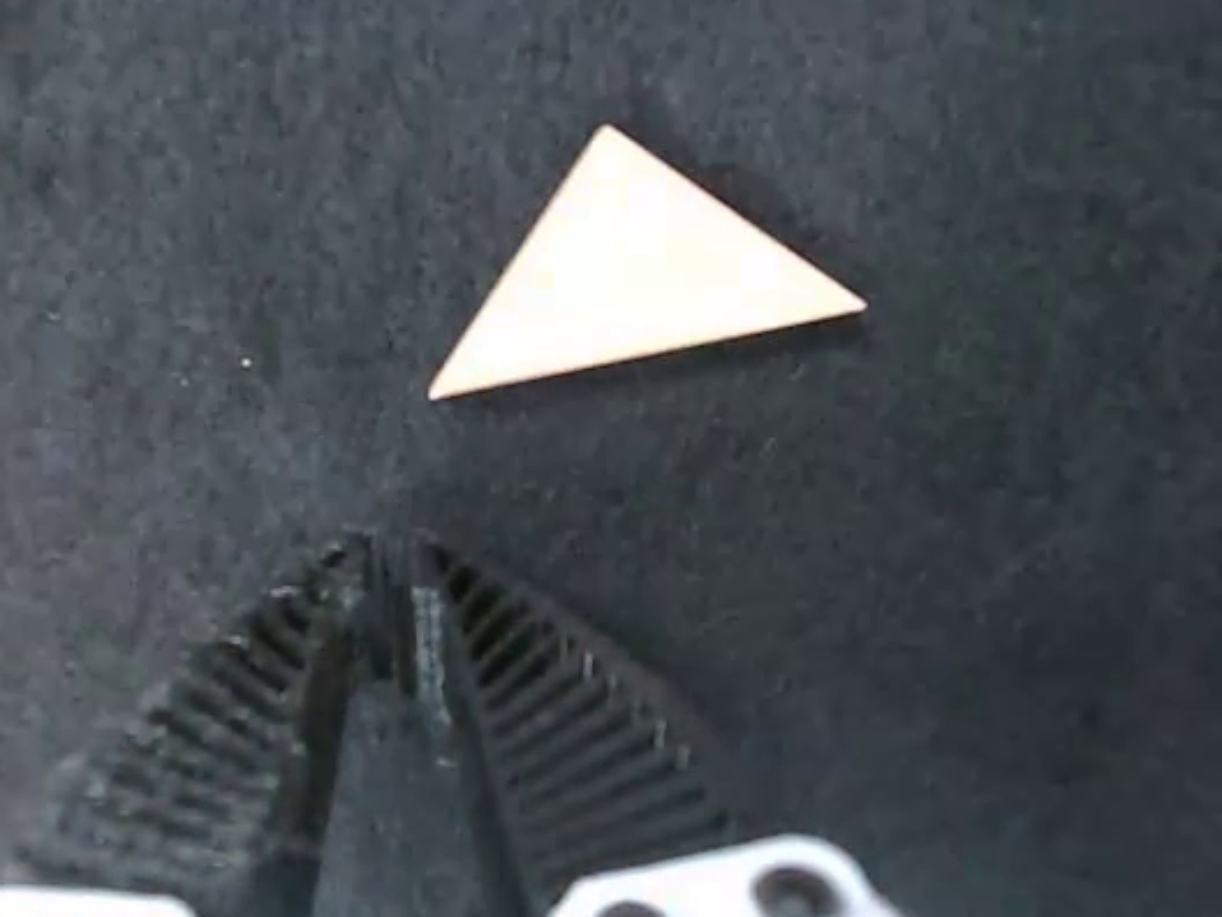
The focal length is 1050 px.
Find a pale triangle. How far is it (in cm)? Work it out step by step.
Location: (639, 276)
Edge pixels: (602, 129), (648, 354)
Span in pixels = sqrt((648 - 602)^2 + (354 - 129)^2) = 230 px
Physical span: about 2.5 cm
Distance from the camera = focal length * physical span / span in pixels = 1050 * 2.5 / 230 = 11.4 cm
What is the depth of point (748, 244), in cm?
11.7
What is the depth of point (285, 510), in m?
0.126
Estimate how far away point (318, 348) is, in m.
0.123
